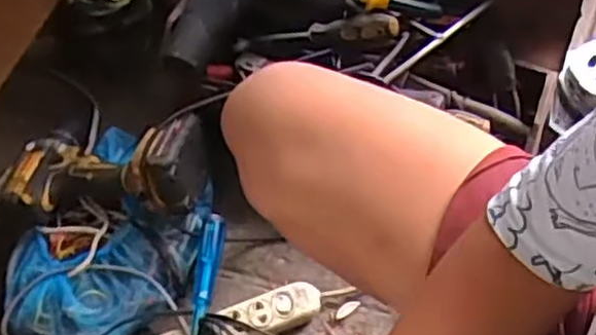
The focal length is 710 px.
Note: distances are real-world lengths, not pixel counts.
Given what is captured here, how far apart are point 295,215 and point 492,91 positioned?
1.192 ft

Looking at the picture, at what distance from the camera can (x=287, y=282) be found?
85.2 centimetres

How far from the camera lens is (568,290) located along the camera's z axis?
39.1cm

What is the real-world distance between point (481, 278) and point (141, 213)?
1.787 ft

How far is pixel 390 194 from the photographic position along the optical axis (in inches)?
21.16

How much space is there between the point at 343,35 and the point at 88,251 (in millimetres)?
380

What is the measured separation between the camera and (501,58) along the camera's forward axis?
2.690ft

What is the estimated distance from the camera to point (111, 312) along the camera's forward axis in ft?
2.757

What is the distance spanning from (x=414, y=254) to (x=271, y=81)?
0.188 metres

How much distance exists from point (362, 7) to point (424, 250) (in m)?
0.398

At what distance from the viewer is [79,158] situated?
912 mm

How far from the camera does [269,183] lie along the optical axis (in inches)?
23.13

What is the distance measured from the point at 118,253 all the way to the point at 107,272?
2.5 centimetres

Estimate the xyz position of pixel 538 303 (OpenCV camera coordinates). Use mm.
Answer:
(138, 78, 389)

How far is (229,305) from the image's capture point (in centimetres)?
83.7

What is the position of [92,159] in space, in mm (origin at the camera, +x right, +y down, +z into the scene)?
(-236, -6, 906)

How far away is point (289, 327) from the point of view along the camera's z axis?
0.807 metres

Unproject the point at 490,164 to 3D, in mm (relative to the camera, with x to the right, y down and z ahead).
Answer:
(145, -3, 524)
